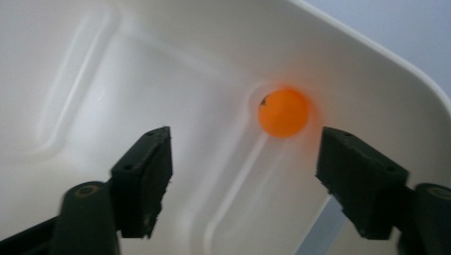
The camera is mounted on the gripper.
(1) Set the gripper width for the round orange ball near (284, 113): how wide is it, in centimeters?
Solution: Around 4.5 centimeters across.
